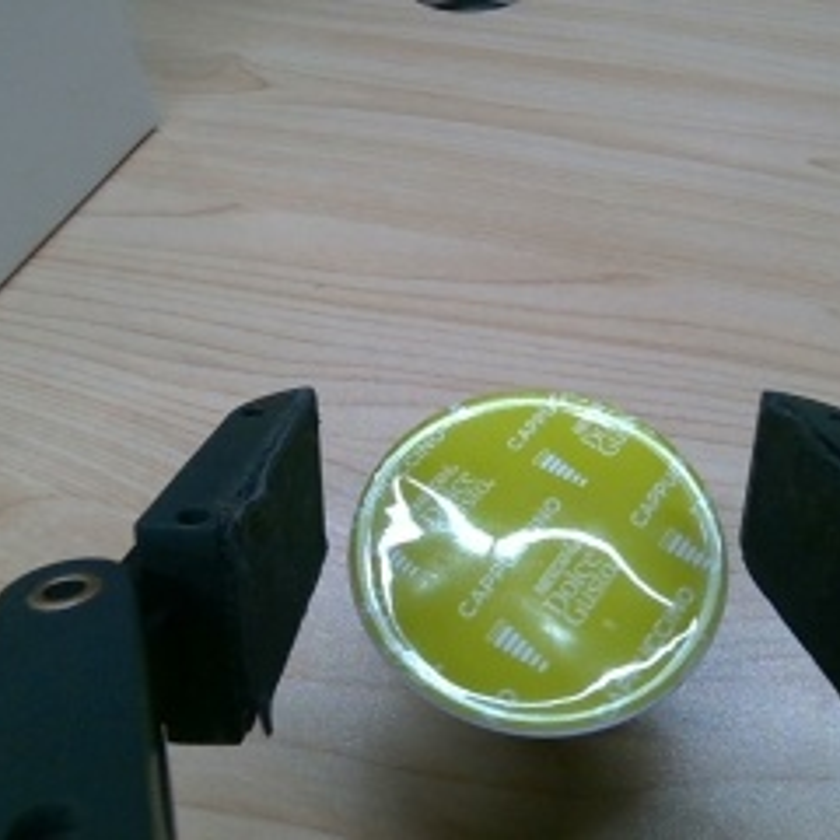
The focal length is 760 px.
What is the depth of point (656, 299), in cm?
18.9
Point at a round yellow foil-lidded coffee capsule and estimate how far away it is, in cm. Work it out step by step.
Position in the image: (537, 551)
Edge pixels: (351, 563), (722, 563)
Apparent size = 722 − 351 = 371 px
Actual size ≈ 4.4 cm
Depth = focal length × actual size / apparent size = 760 × 4.4 / 371 = 9.0 cm
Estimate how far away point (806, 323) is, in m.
0.18
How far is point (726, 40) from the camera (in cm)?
26.6
